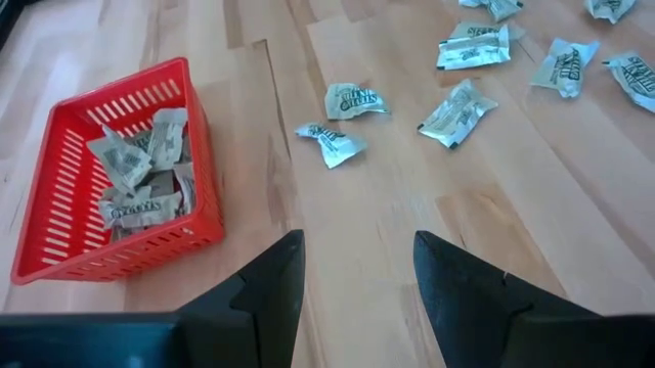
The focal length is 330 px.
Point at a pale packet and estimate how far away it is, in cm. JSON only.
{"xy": [351, 100], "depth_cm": 26.5}
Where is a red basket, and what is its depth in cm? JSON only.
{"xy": [85, 262], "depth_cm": 17.8}
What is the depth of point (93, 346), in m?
0.035
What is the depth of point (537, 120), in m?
0.233
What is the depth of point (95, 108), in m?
0.263
